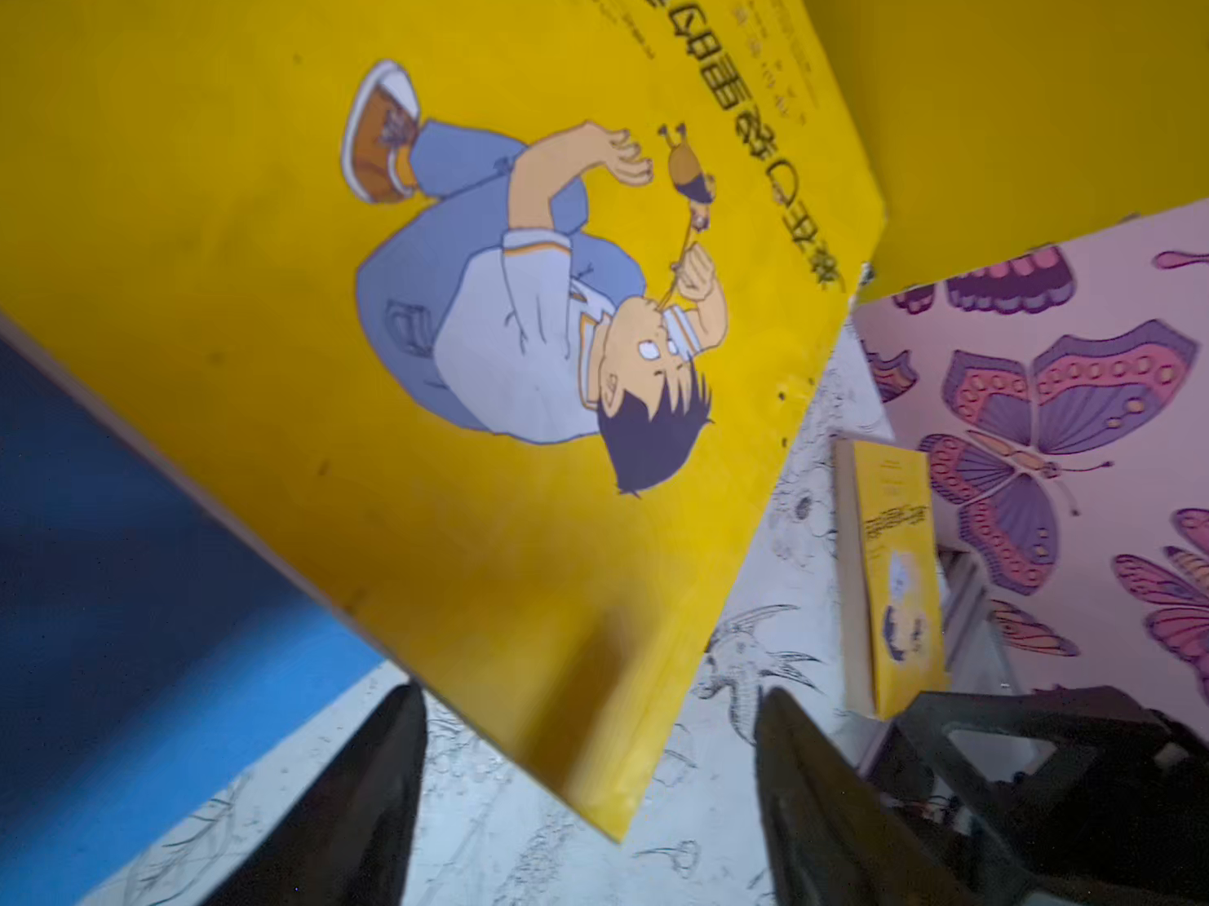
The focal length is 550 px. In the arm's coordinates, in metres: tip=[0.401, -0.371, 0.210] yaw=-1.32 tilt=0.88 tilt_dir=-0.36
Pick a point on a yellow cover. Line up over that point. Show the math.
Yellow cover: pixel (197, 122)
Spot straight below the gripper: (559, 712)
Gap right in the image: about -0.063 m
Gap up in the image: about 0.076 m
Image right, in the arm's axes = (cos(yaw), sin(yaw)) = (cos(-1.32), sin(-1.32)) = (0.248, -0.969)
Image up, in the arm's axes = (-sin(yaw), cos(yaw)) = (0.969, 0.248)
Move = gap right * image right + gap up * image up = -0.063 * (0.248, -0.969) + 0.076 * (0.969, 0.248) = (0.058, 0.080) m
New position = tip + move = (0.401, -0.371) + (0.058, 0.080) = (0.459, -0.291) m
Length of the move = sqrt(0.058^2 + 0.080^2) = 0.099 m
Lined up before the move (within 0.02 m)? 0.099 >= 0.02, so no
